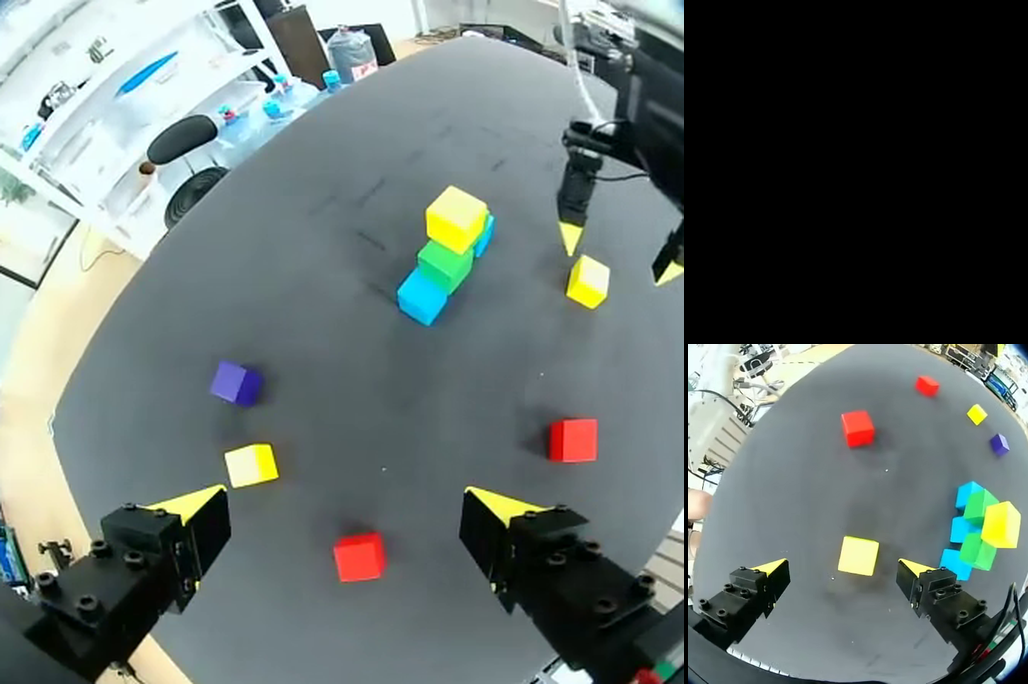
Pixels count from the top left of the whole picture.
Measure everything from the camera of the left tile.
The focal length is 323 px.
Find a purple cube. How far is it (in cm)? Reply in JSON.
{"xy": [235, 383], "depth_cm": 26.3}
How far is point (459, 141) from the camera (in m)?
0.295
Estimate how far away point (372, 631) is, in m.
0.215
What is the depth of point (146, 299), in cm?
35.9
